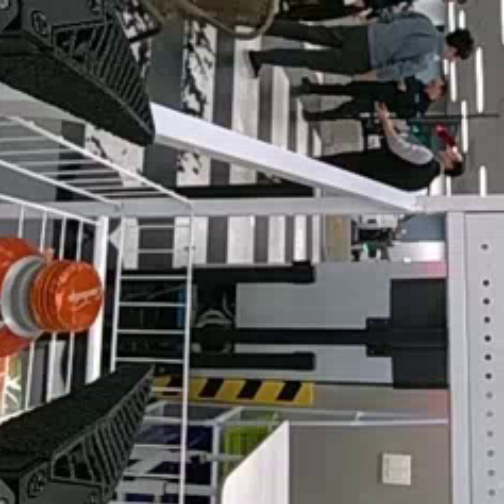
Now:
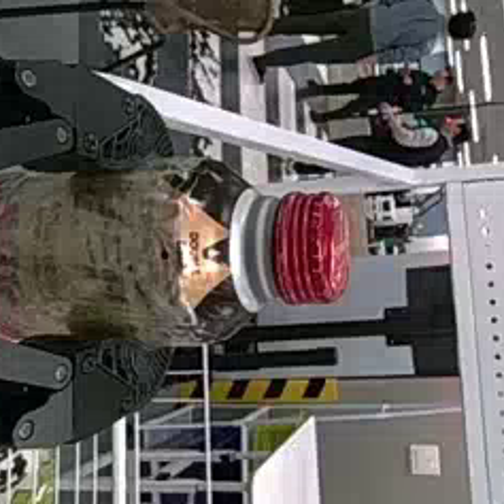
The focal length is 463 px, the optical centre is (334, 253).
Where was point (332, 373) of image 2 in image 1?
[309, 377]
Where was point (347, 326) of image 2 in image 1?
[327, 333]
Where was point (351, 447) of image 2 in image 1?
[323, 453]
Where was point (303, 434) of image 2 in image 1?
[276, 439]
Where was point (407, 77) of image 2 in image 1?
[401, 83]
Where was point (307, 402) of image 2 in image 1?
[281, 405]
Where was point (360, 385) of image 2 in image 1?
[336, 392]
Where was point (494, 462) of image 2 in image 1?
[478, 502]
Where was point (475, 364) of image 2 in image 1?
[465, 401]
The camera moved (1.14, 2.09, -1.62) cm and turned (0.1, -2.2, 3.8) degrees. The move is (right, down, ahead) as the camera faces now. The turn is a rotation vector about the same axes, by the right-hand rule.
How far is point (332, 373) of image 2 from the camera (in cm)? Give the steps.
In image 1: (309, 377)
Lens distortion: small
Corrected for the turn = (309, 377) rotated by (-0.1, 2.2, -3.8) degrees = (335, 379)
Shift in y = 379 - 373 = 6 px, too small to triangulate
Depth ≈ 214.7 cm
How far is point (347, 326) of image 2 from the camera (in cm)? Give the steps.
In image 1: (327, 333)
Lens distortion: small
Corrected for the turn = (327, 333) rotated by (-0.1, 2.2, -3.8) degrees = (350, 334)
Shift in y = 334 - 326 = 8 px, too small to triangulate
Depth ≈ 136.4 cm
